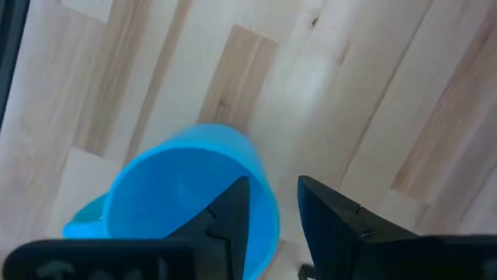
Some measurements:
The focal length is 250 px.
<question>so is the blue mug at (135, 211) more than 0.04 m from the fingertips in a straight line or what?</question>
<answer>Yes</answer>
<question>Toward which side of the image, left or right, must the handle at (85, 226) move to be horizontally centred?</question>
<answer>Right</answer>
